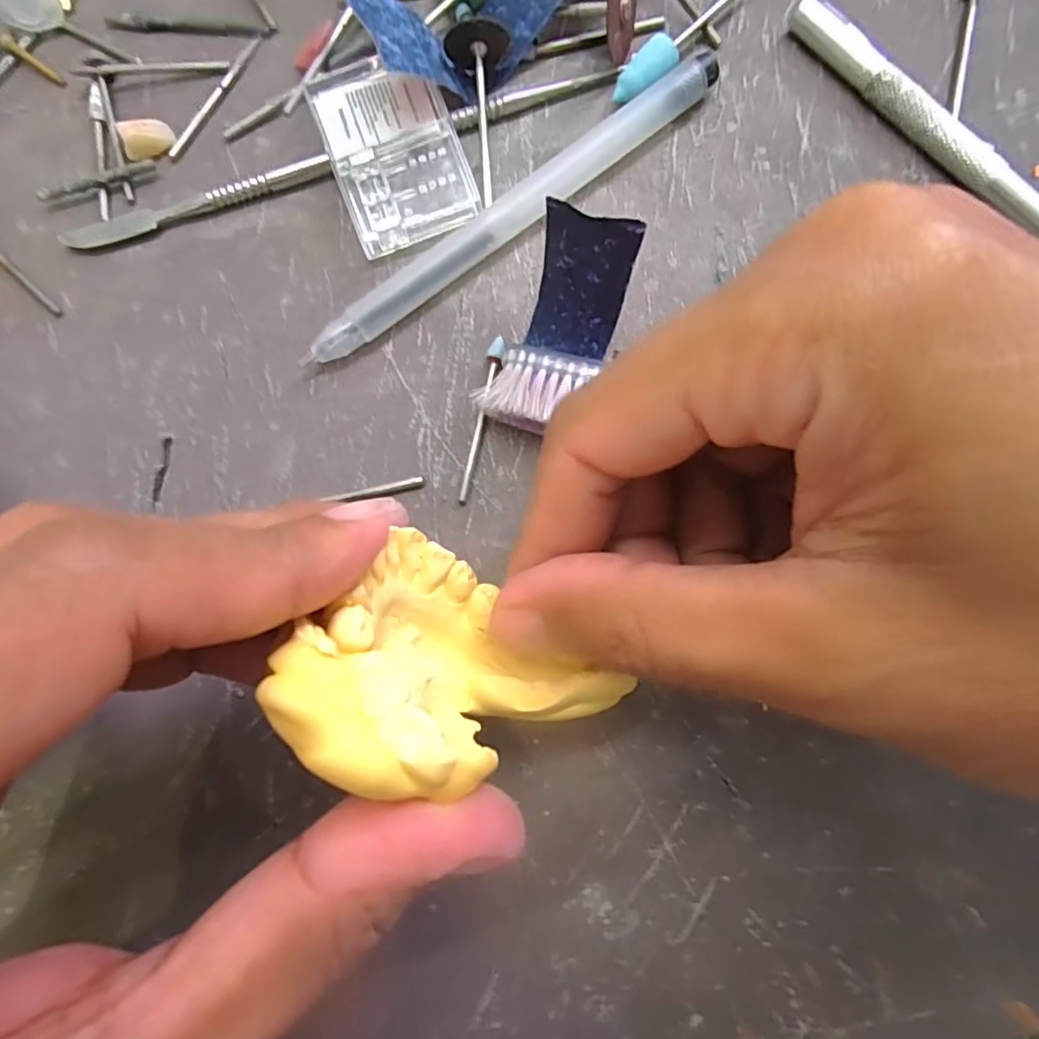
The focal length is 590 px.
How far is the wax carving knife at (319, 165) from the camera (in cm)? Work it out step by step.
Opposite edges: (68, 248), (615, 73)
Actual size parallel to the image plane: about 15.3 cm
Size in pixels = sqrt((615 - 68)^2 + (248 - 73)^2) = 574 px
Depth = focal length * actual size / size in pixels = 590 * 15.3 / 574 = 15.7 cm
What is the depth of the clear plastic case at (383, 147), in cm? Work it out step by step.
Opposite edges: (360, 62), (428, 240)
Actual size parallel to the image plane: about 4.9 cm
Size in pixels = sqrt((428 - 360)^2 + (240 - 62)^2) = 191 px
Depth = focal length * actual size / size in pixels = 590 * 4.9 / 191 = 15.1 cm
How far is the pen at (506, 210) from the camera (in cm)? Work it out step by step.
Opposite edges: (309, 362), (716, 65)
Actual size parallel to the image plane: about 12.8 cm
Size in pixels = sqrt((716 - 309)^2 + (362 - 65)^2) = 504 px
Depth = focal length * actual size / size in pixels = 590 * 12.8 / 504 = 15.0 cm
